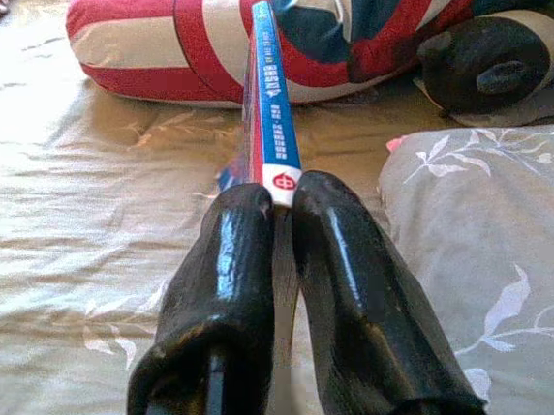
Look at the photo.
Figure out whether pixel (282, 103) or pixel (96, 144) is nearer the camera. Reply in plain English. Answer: pixel (282, 103)
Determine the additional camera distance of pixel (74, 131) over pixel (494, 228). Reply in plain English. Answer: Pixel (74, 131) sits 30.5 cm further back.
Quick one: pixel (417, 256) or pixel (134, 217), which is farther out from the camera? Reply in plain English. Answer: The more distant is pixel (134, 217).
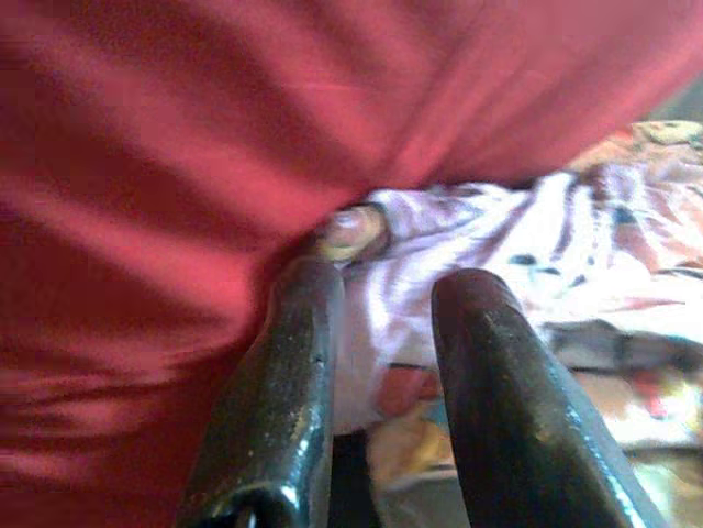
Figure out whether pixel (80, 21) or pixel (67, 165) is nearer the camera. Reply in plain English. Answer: pixel (80, 21)
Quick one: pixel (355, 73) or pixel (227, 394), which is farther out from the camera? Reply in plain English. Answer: The more distant is pixel (355, 73).
